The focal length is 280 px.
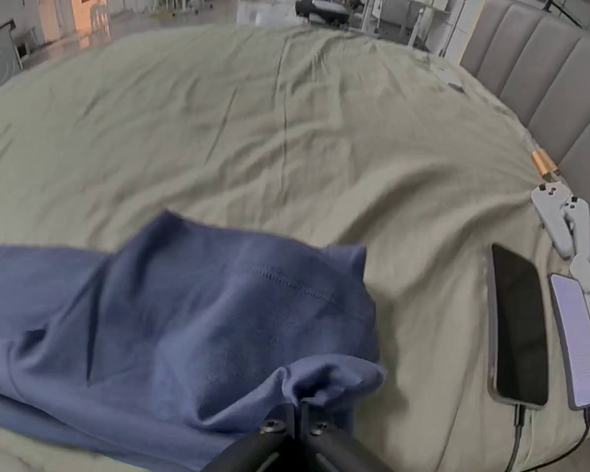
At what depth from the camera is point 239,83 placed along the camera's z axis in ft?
1.33

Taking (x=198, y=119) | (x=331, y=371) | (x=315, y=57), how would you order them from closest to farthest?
(x=331, y=371), (x=198, y=119), (x=315, y=57)

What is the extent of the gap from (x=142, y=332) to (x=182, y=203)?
0.398 ft

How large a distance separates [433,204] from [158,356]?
0.28 metres

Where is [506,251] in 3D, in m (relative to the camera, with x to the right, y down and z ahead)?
(0.225, 0.006, 0.242)

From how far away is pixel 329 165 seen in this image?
288mm

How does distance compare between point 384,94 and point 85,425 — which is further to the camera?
point 384,94

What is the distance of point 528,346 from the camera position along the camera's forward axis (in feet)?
0.59

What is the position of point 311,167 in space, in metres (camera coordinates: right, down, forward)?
(0.016, -0.070, 0.281)

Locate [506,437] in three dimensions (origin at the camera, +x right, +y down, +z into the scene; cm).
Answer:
(17.1, 14.9, 13.5)

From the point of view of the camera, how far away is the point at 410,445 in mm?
134

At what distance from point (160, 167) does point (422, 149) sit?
12.44 inches

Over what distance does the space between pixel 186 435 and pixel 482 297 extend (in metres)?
0.25

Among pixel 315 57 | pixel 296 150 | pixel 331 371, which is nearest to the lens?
pixel 331 371

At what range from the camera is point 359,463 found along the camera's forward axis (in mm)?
55

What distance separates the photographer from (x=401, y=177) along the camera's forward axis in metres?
0.29

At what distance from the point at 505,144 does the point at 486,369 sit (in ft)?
1.52

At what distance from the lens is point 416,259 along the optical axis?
224 mm

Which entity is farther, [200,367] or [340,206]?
[340,206]

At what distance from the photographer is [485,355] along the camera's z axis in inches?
6.96

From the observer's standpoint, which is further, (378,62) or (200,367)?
(378,62)

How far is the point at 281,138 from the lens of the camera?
1.019 feet

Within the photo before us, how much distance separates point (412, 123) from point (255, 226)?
1.017 feet
